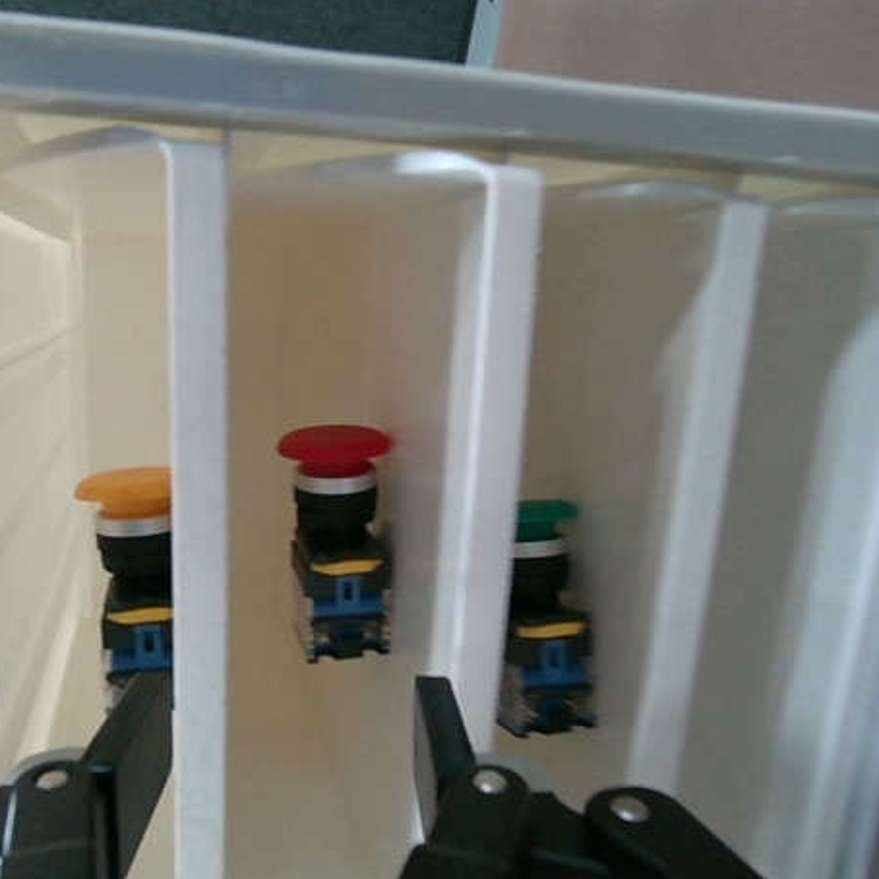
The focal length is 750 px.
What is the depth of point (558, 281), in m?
0.267
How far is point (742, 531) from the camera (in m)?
0.272
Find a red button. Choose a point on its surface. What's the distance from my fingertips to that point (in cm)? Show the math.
Where the fingertips would meet: at (288, 739), depth: about 16.4 cm
Red button: at (332, 452), depth: about 25.1 cm
Forward = object depth - fingertip depth = 25.1 - 16.4 = 8.7 cm
Right of the fingertips: about 0.9 cm
Down from the fingertips: about -6.3 cm
Distance = sqrt(forward^2 + right^2 + down^2) = sqrt(8.7^2 + 0.9^2 + (-6.3)^2) = 10.8 cm
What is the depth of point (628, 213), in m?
0.216
